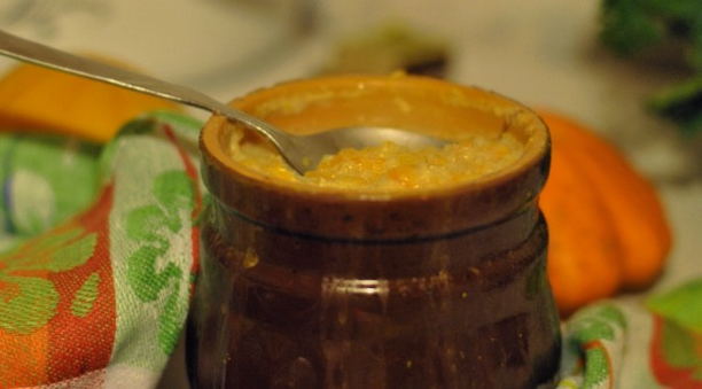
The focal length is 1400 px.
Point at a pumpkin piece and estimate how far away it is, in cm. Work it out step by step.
Pixel: (577, 235)
Opposite edges: (559, 139), (589, 302)
Size in the image = sqrt((589 - 559)**2 + (302 - 139)**2) = 166 px
True size ~ 6.0 cm
Distance = focal length * true size / size in the image = 1400 * 6.0 / 166 = 50.6 cm
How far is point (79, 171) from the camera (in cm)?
50.5
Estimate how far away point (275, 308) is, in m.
0.364
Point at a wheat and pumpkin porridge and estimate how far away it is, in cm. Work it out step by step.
Pixel: (388, 163)
Opposite edges: (236, 161), (521, 154)
Size in the image = sqrt((521 - 236)**2 + (161 - 154)**2) = 285 px
True size ~ 7.9 cm
Distance = focal length * true size / size in the image = 1400 * 7.9 / 285 = 38.8 cm
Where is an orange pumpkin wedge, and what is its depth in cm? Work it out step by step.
Pixel: (599, 217)
Opposite edges: (576, 123), (615, 290)
Size in the image = sqrt((615 - 576)**2 + (290 - 123)**2) = 171 px
True size ~ 6.4 cm
Distance = focal length * true size / size in the image = 1400 * 6.4 / 171 = 52.4 cm
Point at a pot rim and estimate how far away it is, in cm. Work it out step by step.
Pixel: (351, 195)
Opposite edges: (200, 140), (547, 140)
Size in the image = 547 - 200 = 347 px
True size ~ 9.3 cm
Distance = focal length * true size / size in the image = 1400 * 9.3 / 347 = 37.5 cm
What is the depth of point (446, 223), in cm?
35.5
